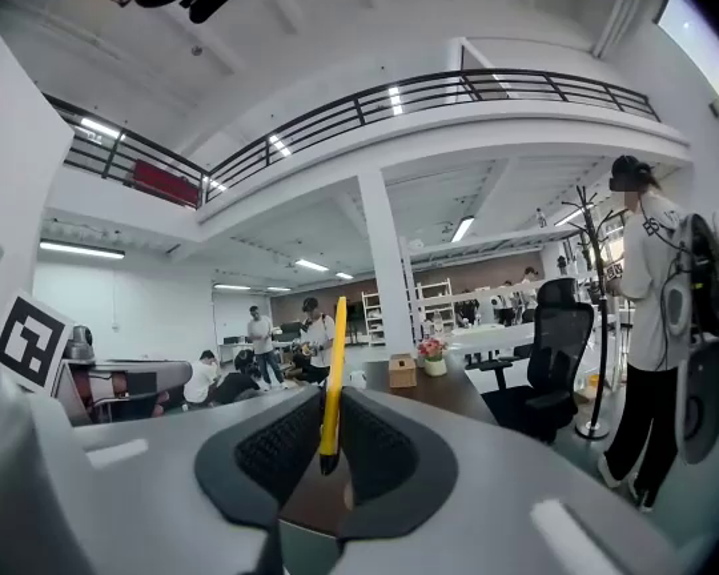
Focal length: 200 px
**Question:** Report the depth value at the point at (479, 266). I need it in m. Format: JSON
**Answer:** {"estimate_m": 5.224}

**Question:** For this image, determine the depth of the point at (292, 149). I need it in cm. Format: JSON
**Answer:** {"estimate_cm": 216.1}

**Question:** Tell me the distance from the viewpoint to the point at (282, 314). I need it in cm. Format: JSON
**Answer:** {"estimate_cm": 571.3}

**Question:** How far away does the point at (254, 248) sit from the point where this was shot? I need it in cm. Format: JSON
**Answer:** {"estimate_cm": 328.3}

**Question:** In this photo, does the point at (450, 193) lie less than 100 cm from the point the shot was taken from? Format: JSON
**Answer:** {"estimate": false}

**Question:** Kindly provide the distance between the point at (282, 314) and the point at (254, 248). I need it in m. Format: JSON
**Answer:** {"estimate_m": 2.912}

